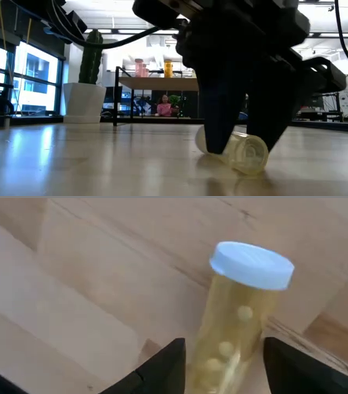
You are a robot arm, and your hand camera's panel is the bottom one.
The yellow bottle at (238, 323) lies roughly 19 mm from the fingertips.
